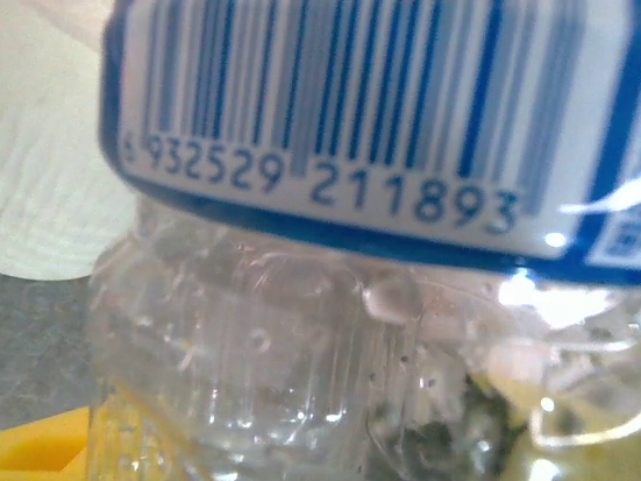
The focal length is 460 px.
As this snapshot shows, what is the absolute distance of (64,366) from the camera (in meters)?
0.366

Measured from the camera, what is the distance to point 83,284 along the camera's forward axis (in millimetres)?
415

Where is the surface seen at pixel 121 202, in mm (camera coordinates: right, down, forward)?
(-149, -29, 334)

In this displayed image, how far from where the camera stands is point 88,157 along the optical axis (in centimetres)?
28.7

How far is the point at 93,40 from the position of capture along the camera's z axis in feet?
0.731

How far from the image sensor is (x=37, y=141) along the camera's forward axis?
270 millimetres

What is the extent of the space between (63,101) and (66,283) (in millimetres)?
212

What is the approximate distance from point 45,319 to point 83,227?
9.6cm

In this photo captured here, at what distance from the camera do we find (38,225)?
327 millimetres

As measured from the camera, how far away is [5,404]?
32.5cm

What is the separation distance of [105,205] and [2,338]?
0.447 feet

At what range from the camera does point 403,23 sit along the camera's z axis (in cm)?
9.1

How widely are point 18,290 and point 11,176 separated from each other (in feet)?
0.424

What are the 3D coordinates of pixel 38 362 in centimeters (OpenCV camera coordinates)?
(-22.4, 9.7, 35.5)

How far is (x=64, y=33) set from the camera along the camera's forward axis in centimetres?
22.1

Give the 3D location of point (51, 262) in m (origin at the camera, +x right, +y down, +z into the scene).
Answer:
(-0.224, 0.018, 0.371)

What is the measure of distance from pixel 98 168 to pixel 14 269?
0.473 ft
